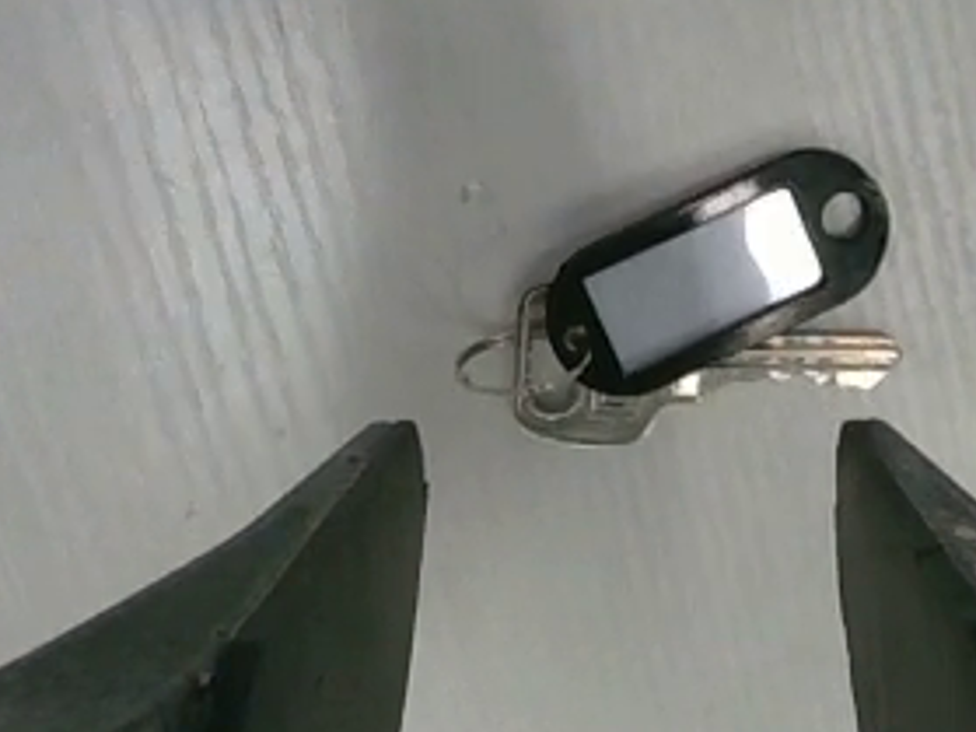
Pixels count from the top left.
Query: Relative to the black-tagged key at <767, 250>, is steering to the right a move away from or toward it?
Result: toward
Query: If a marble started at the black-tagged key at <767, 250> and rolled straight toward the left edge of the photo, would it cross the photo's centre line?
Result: yes
